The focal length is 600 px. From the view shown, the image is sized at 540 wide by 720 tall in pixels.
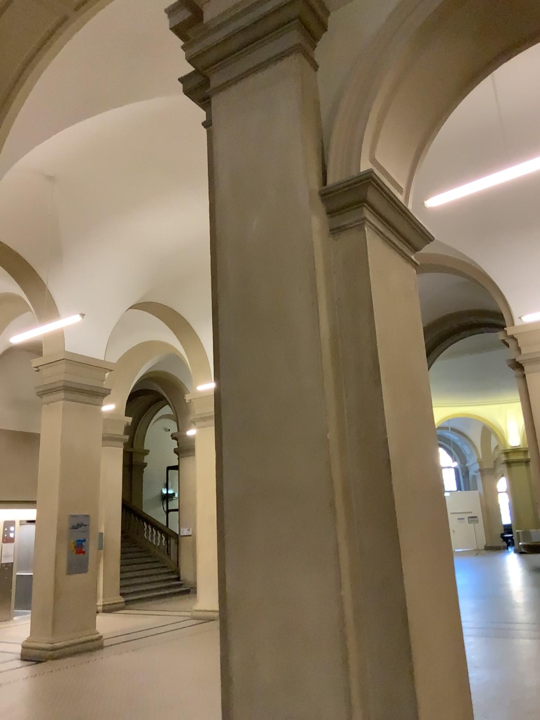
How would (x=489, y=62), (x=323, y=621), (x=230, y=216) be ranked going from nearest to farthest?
(x=323, y=621) → (x=230, y=216) → (x=489, y=62)

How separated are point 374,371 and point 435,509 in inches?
26.6

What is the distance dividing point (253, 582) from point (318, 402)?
2.56 feet

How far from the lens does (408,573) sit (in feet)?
7.72

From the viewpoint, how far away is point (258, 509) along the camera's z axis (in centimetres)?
249

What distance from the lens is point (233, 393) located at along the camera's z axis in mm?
2701

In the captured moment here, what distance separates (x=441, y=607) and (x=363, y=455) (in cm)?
76

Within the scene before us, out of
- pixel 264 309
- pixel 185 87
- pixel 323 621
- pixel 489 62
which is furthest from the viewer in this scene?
pixel 185 87

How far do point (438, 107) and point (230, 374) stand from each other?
6.08 feet

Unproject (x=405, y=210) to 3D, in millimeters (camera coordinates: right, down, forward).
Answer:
(721, -749, 3164)

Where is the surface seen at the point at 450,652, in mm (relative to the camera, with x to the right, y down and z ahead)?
(782, 1295, 2578)

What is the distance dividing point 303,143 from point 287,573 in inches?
75.9

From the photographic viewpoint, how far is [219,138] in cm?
311

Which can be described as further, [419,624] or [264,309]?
[264,309]

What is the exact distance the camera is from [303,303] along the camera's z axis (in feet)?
8.47

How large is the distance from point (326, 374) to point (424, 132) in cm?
163

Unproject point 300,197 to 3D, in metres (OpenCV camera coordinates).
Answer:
(0.15, -0.71, 2.74)

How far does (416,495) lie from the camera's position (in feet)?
8.29

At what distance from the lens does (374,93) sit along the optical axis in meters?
2.84

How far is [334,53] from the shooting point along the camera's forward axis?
3010 millimetres

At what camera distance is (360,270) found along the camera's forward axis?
265 cm

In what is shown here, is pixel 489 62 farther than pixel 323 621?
Yes
